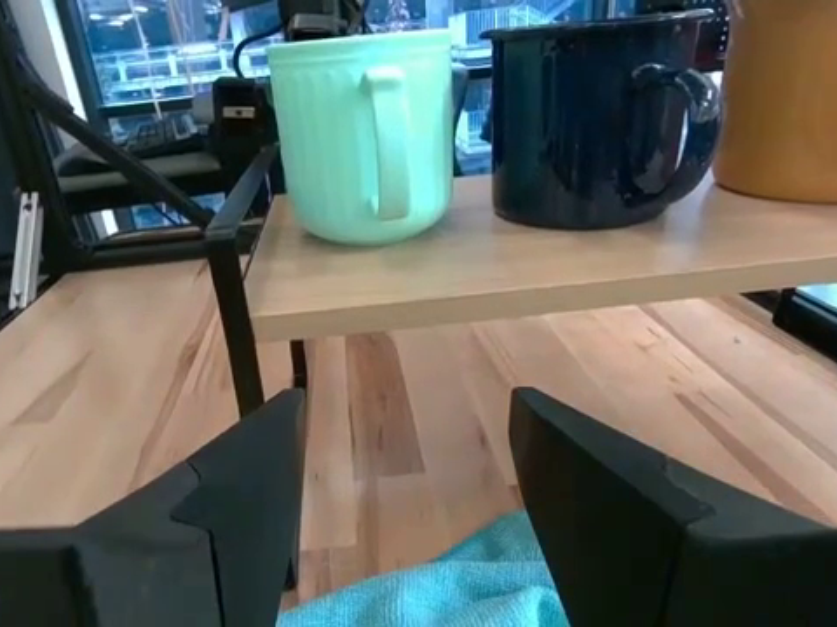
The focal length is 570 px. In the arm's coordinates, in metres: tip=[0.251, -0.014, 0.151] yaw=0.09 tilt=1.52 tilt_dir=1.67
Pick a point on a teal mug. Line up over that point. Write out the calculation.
Teal mug: pixel (363, 107)
Spot straight below the gripper: below the image
Error right in the image ≈ -0.007 m
Error up in the image ≈ 0.153 m
Image right, in the arm's axes = (cos(yaw), sin(yaw)) = (cos(0.09), sin(0.09)) = (0.996, 0.090)
Image up, in the arm's axes = (-sin(yaw), cos(yaw)) = (-0.090, 0.996)
Move = error right · image right + error up · image up = -0.007 · (0.996, 0.090) + 0.153 · (-0.090, 0.996) = (-0.021, 0.152) m
Target = tip + move = (0.251, -0.014) + (-0.021, 0.152) = (0.230, 0.138) m
Distance to move = √((-0.021)² + 0.152²) = 0.153 m
Lined up before moving (within 0.02 m)? 0.153 ≥ 0.02, so no
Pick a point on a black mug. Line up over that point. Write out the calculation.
Black mug: pixel (600, 86)
Spot straight below the gripper: below the image
Error right in the image ≈ 0.092 m
Error up in the image ≈ 0.162 m
Image right, in the arm's axes = (cos(yaw), sin(yaw)) = (cos(0.09), sin(0.09)) = (0.996, 0.090)
Image up, in the arm's axes = (-sin(yaw), cos(yaw)) = (-0.090, 0.996)
Move = error right · image right + error up · image up = 0.092 · (0.996, 0.090) + 0.162 · (-0.090, 0.996) = (0.077, 0.170) m
Target = tip + move = (0.251, -0.014) + (0.077, 0.170) = (0.328, 0.156) m
Distance to move = √(0.077² + 0.170²) = 0.187 m
Lined up before moving (within 0.02 m)? 0.187 ≥ 0.02, so no
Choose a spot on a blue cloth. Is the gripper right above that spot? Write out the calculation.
Blue cloth: pixel (483, 586)
Spot straight below the gripper: below the image
Error right in the image ≈ 0.029 m
Error up in the image ≈ 0.080 m
Image right, in the arm's axes = (cos(yaw), sin(yaw)) = (cos(0.09), sin(0.09)) = (0.996, 0.090)
Image up, in the arm's axes = (-sin(yaw), cos(yaw)) = (-0.090, 0.996)
Move = error right · image right + error up · image up = 0.029 · (0.996, 0.090) + 0.080 · (-0.090, 0.996) = (0.022, 0.082) m
Target = tip + move = (0.251, -0.014) + (0.022, 0.082) = (0.273, 0.068) m
Distance to move = √(0.022² + 0.082²) = 0.085 m
Lined up (within 0.02 m)? 0.085 ≥ 0.02, so no
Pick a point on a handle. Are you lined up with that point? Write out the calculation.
Handle: pixel (382, 79)
Spot straight below the gripper: below the image
Error right in the image ≈ 0.001 m
Error up in the image ≈ 0.149 m
Image right, in the arm's axes = (cos(yaw), sin(yaw)) = (cos(0.09), sin(0.09)) = (0.996, 0.090)
Image up, in the arm's axes = (-sin(yaw), cos(yaw)) = (-0.090, 0.996)
Move = error right · image right + error up · image up = 0.001 · (0.996, 0.090) + 0.149 · (-0.090, 0.996) = (-0.012, 0.148) m
Target = tip + move = (0.251, -0.014) + (-0.012, 0.148) = (0.239, 0.134) m
Distance to move = √((-0.012)² + 0.148²) = 0.148 m
Lined up (within 0.02 m)? 0.148 ≥ 0.02, so no
